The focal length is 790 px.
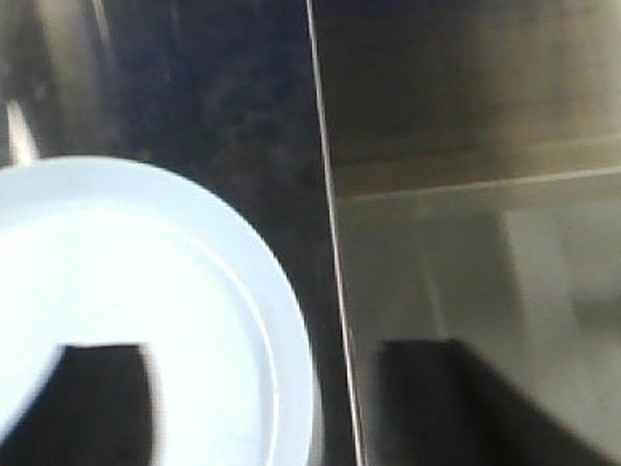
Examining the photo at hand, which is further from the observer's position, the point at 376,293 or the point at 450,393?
the point at 376,293

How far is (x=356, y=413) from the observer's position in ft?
0.87

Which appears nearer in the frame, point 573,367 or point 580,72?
point 580,72

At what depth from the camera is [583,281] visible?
1141 millimetres

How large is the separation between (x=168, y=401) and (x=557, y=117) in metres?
0.62

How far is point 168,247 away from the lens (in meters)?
0.29

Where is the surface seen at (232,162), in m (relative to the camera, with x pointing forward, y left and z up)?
(0.312, 0.030, 0.028)

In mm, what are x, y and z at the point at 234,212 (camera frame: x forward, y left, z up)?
(276, 26, 7)

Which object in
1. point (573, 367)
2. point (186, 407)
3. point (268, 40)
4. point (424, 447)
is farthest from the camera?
point (573, 367)

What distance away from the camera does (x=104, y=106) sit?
1.090ft

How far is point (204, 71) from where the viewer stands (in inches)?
13.21

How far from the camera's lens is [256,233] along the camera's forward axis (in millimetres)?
272

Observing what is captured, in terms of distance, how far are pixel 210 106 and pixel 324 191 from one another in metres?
0.06

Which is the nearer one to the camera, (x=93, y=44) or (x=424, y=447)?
(x=424, y=447)

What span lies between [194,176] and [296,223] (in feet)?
0.15

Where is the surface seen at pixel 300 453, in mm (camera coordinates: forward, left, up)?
(247, 3, -67)

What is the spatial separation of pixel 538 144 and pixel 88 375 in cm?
72.0

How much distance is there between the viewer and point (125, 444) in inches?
3.78

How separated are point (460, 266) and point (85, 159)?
93.6cm

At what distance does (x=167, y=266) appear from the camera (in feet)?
0.94

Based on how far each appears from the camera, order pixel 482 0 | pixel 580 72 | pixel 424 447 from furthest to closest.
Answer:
1. pixel 482 0
2. pixel 580 72
3. pixel 424 447

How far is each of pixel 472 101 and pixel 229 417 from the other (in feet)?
2.00

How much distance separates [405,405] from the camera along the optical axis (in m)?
0.10
